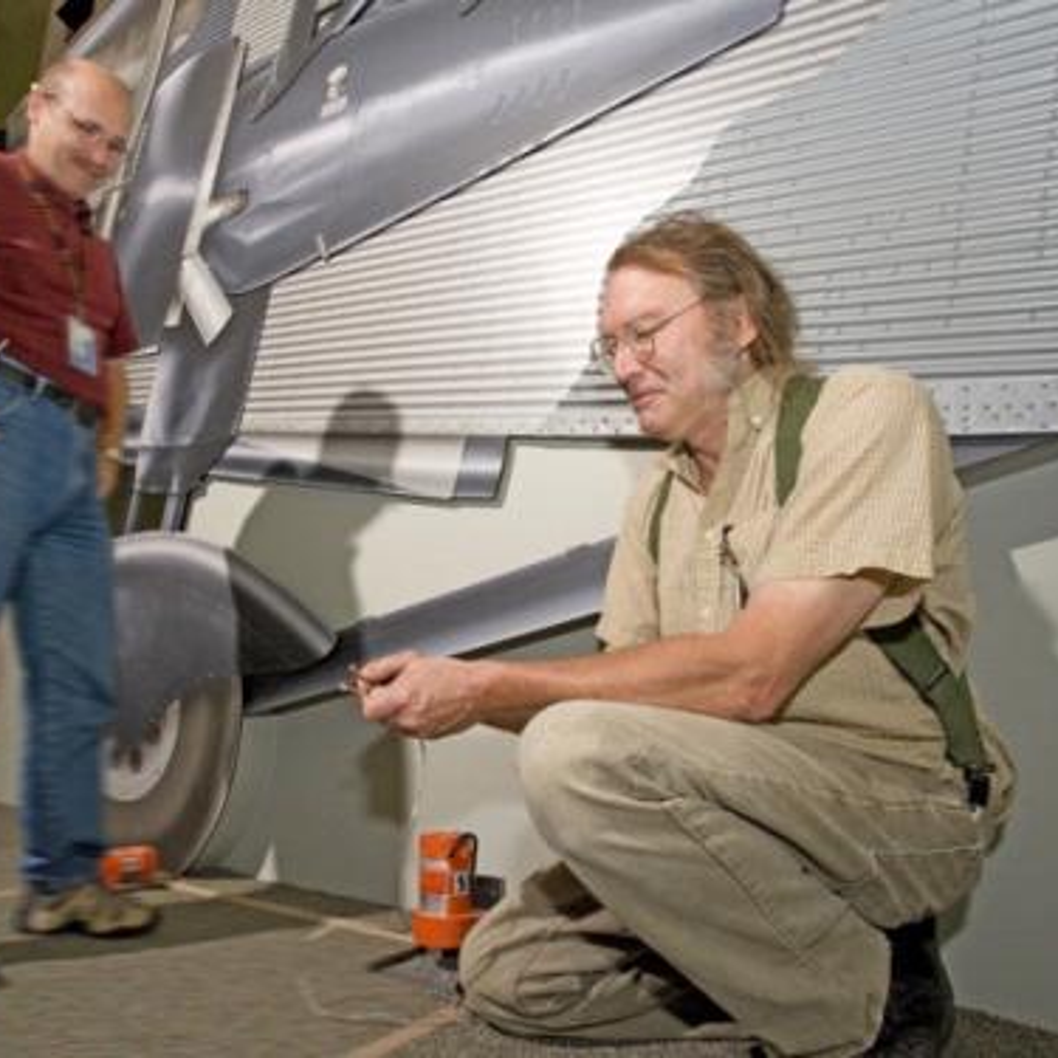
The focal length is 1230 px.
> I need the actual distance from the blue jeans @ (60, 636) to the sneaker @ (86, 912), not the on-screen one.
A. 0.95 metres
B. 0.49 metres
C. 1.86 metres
B
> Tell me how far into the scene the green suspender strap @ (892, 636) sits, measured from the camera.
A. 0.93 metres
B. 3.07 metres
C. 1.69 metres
C
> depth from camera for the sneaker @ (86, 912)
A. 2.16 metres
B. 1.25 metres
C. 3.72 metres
A
